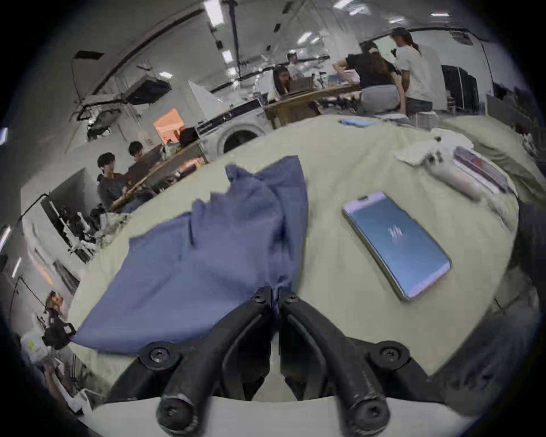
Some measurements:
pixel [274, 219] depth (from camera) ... 184 millimeters
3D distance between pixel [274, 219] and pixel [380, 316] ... 147 millimeters
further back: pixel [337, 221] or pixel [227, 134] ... pixel [227, 134]
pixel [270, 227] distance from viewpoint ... 177 millimeters
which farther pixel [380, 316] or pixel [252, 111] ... pixel [252, 111]
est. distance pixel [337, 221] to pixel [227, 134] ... 1310 millimeters
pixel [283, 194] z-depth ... 215 millimeters
